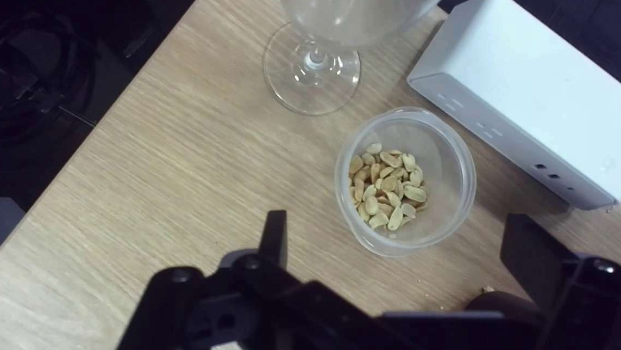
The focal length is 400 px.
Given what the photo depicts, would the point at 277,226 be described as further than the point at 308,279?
No

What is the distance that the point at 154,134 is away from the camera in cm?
30.3

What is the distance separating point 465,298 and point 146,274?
0.825 ft

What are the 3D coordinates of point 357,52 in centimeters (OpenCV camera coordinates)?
(3.8, -9.9, 32.4)

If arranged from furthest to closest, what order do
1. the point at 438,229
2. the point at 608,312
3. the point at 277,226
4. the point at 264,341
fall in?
the point at 438,229 → the point at 277,226 → the point at 264,341 → the point at 608,312

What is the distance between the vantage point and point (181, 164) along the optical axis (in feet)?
0.997

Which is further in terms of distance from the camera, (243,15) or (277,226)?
(243,15)

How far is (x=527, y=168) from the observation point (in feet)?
1.074

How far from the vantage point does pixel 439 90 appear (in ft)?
0.993

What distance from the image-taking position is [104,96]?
1.565ft

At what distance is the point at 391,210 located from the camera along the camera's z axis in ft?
0.976

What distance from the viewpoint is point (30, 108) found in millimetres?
328

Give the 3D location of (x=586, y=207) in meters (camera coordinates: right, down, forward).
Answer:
(0.228, 0.026, 0.323)

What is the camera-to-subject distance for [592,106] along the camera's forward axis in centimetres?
28.7

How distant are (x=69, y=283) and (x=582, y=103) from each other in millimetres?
392

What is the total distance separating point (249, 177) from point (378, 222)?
0.104 metres

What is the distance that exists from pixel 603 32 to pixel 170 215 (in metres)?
1.595

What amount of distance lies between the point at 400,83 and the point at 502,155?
10.9cm

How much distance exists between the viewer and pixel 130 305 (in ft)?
0.963

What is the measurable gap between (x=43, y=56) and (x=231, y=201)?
0.679ft

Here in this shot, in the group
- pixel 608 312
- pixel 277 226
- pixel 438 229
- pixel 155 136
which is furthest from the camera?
pixel 155 136

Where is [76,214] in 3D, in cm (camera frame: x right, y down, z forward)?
(-16.7, 2.8, 29.2)
